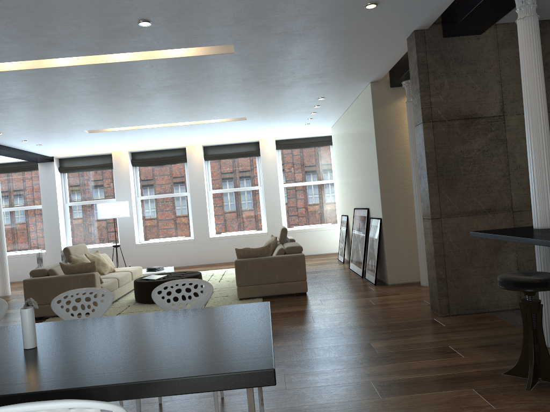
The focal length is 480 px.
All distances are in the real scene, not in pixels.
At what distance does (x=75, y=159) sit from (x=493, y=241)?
10379 millimetres

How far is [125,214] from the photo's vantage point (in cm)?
1082

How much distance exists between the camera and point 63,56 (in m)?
4.80

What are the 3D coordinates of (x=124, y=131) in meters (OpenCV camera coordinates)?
(-2.89, -1.44, 9.14)

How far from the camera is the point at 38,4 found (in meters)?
3.65

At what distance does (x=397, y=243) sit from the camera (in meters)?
7.00

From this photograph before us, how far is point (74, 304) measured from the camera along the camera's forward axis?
331cm

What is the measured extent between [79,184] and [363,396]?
10.8m

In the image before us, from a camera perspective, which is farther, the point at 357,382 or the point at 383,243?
the point at 383,243

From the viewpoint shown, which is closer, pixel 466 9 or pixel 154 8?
pixel 154 8

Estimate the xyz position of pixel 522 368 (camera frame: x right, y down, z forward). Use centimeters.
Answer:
(166, 109, 320)

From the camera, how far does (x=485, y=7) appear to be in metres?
4.24

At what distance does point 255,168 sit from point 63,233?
512 centimetres

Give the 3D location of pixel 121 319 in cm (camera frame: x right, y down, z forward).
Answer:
(-87, 64, 270)

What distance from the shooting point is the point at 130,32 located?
4.35 m

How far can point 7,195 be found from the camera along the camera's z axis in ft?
39.9

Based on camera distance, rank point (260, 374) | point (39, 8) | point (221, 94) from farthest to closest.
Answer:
point (221, 94)
point (39, 8)
point (260, 374)

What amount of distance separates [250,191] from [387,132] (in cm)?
579

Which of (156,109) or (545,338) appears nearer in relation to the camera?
(545,338)

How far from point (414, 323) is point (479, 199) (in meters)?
1.45

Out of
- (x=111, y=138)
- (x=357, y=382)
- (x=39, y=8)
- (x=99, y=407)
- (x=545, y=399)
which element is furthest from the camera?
(x=111, y=138)

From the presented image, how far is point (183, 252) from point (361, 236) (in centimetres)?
533

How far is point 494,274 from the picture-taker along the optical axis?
496 centimetres
